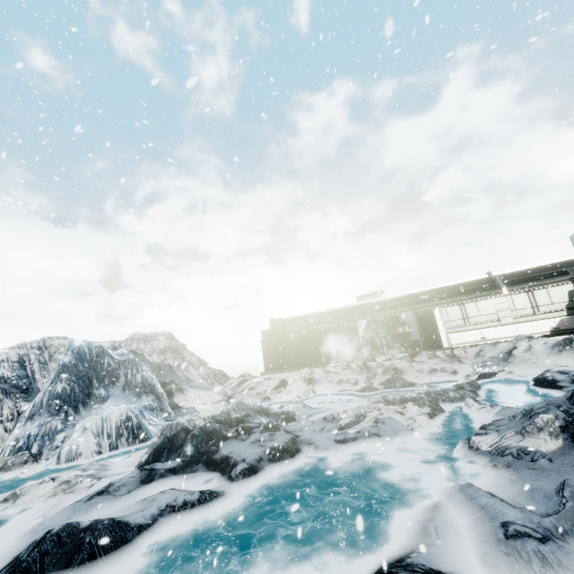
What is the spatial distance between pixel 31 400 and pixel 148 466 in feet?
41.5

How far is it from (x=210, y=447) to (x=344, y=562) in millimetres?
4837

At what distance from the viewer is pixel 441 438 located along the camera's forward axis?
7.25 metres

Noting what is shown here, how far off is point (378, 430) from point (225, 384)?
51.0ft

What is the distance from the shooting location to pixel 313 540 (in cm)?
436

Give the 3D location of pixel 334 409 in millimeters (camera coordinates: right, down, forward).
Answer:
(1887, 4905, 11500)

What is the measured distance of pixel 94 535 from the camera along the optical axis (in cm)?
450

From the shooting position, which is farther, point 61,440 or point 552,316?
point 552,316

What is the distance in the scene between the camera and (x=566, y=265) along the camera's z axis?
60.1 ft

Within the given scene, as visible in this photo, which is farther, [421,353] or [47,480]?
[421,353]

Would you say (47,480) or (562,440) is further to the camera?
(47,480)

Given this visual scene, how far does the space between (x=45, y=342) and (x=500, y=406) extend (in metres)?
24.8

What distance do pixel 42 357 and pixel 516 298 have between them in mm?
29454

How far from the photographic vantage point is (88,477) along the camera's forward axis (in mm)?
7582

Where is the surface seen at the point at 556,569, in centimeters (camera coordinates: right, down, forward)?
(277, 290, 295)

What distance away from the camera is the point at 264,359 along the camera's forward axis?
24.9 meters

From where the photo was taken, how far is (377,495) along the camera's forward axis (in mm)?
5332

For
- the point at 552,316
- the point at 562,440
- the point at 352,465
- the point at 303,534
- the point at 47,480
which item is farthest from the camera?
the point at 552,316

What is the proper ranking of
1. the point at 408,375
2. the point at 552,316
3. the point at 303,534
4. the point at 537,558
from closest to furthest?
1. the point at 537,558
2. the point at 303,534
3. the point at 408,375
4. the point at 552,316

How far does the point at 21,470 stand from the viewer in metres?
9.97

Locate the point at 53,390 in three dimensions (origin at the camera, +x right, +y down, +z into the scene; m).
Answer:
(-11.53, 5.11, 14.16)

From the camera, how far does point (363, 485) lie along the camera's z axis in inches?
225

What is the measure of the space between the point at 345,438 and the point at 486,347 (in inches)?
509
